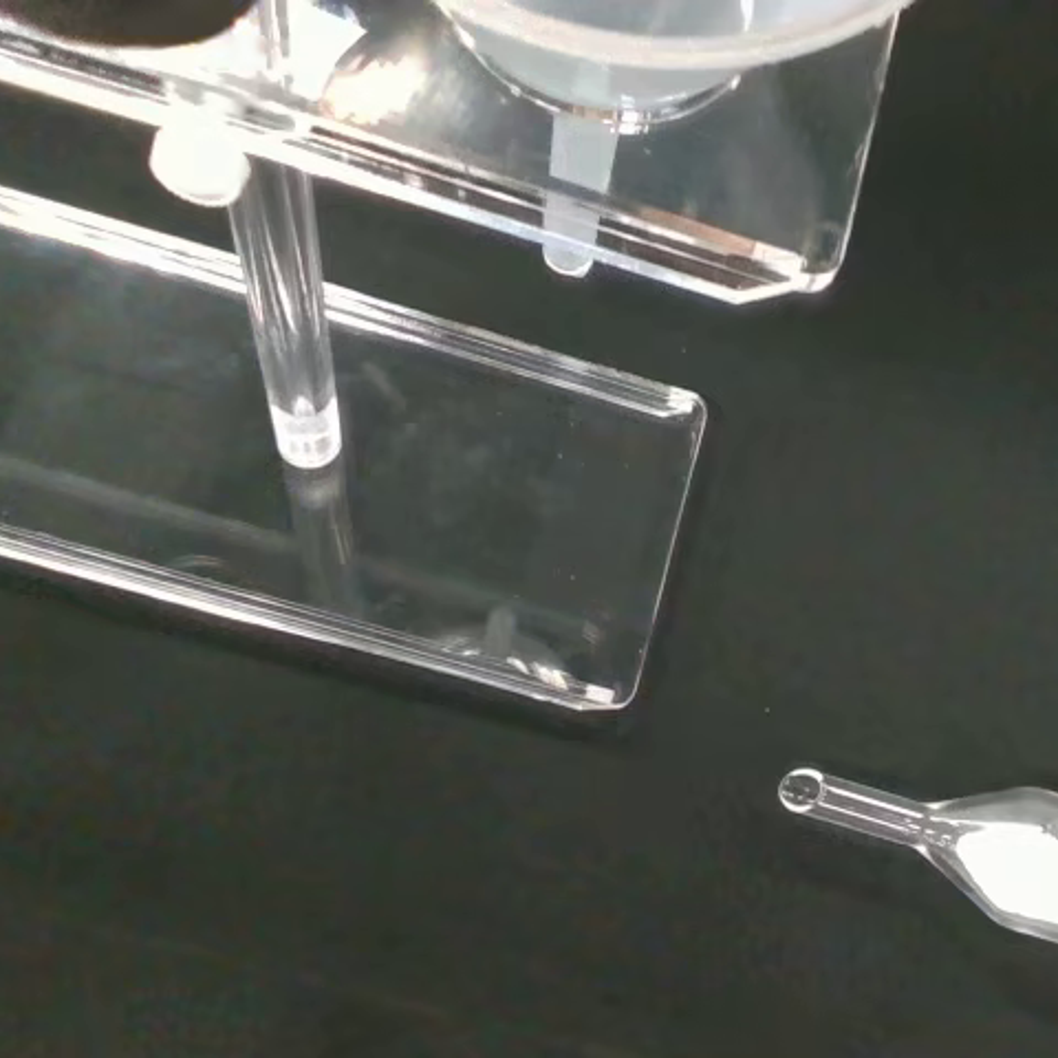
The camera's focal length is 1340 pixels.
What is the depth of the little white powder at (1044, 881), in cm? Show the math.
True span: about 2.0 cm
Edges: (1036, 917), (1056, 838)
Span in the image = sqrt((1056 - 1036)^2 + (917 - 838)^2) = 81 px
Distance = focal length * true span / span in the image = 1340 * 2.0 / 81 = 33.1 cm
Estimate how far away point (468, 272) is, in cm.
38.7
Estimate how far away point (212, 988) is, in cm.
30.3
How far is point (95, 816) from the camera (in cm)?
31.2
